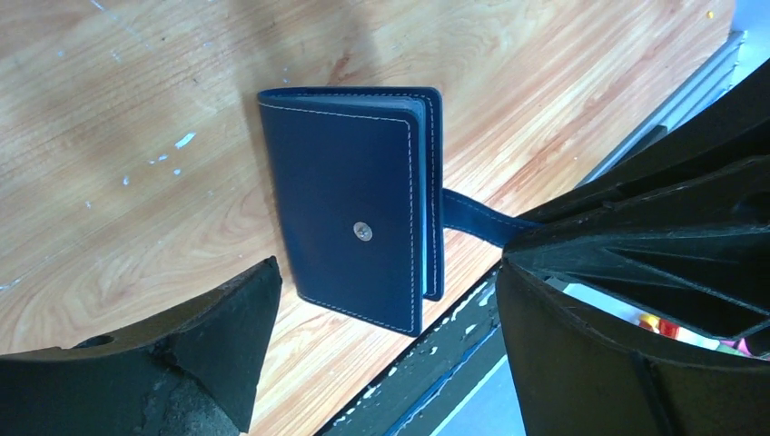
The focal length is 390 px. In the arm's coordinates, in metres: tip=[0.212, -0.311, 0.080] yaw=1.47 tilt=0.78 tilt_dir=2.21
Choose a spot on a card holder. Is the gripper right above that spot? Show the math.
Card holder: at (367, 206)
Spot straight below the gripper: (348, 240)
Offset right in the picture ≈ 0.004 m
Offset up in the picture ≈ 0.018 m
Picture right, in the arm's axes = (cos(yaw), sin(yaw)) = (cos(1.47), sin(1.47)) = (0.101, 0.995)
Picture up, in the arm's axes = (-sin(yaw), cos(yaw)) = (-0.995, 0.101)
Move = offset right × picture right + offset up × picture up = 0.004 × (0.101, 0.995) + 0.018 × (-0.995, 0.101) = (-0.018, 0.006) m
Goal = tip + move = (0.212, -0.311) + (-0.018, 0.006) = (0.194, -0.305) m
Distance to move = √((-0.018)² + 0.006²) = 0.019 m
Lined up (within 0.02 m)? 0.019 < 0.02, so yes
